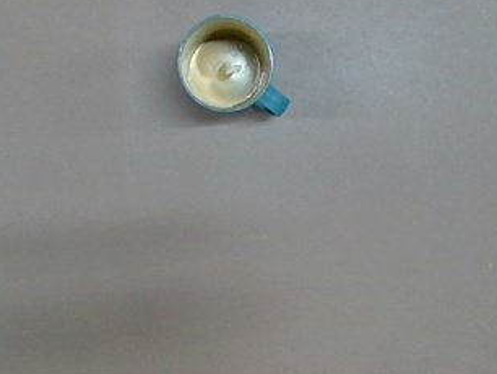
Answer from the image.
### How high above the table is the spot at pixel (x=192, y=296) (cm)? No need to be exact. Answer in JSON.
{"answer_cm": 0}

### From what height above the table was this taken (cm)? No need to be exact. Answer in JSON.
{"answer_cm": 64}

